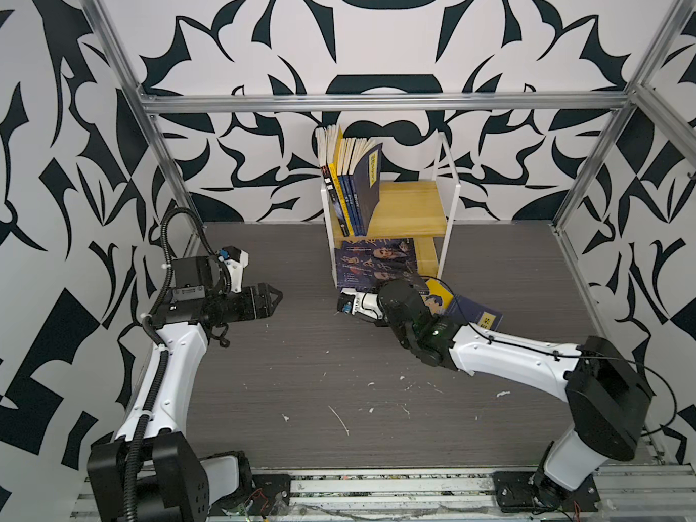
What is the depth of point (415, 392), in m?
0.895
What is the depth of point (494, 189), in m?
1.199
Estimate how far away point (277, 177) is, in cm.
115.3
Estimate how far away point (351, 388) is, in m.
0.900
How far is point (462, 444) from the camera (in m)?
0.821
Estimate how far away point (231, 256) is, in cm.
74.4
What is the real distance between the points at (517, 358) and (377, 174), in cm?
55.2
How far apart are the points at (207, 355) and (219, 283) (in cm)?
17.4
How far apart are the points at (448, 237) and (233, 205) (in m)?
0.701
